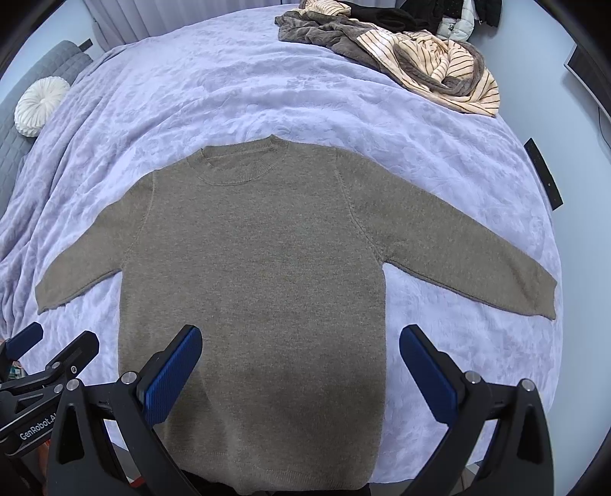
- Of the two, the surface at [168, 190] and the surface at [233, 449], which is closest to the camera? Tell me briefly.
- the surface at [233, 449]
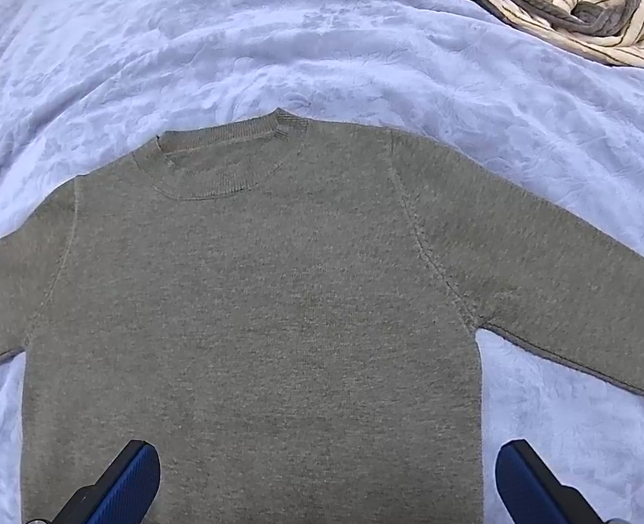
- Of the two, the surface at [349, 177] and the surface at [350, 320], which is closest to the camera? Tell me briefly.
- the surface at [350, 320]
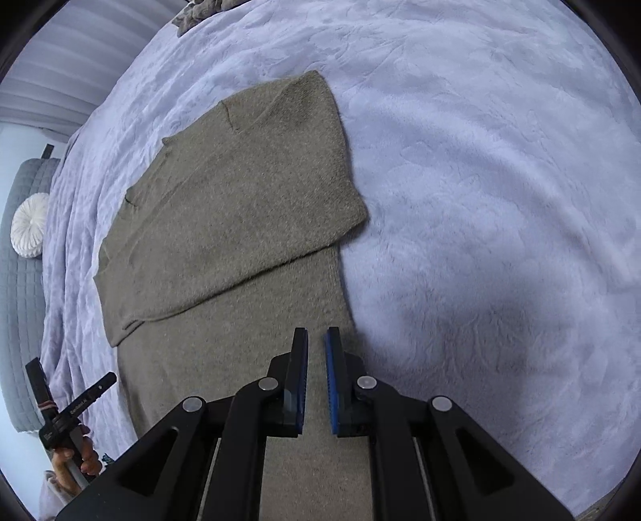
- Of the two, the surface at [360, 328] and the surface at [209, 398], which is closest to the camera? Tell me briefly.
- the surface at [360, 328]
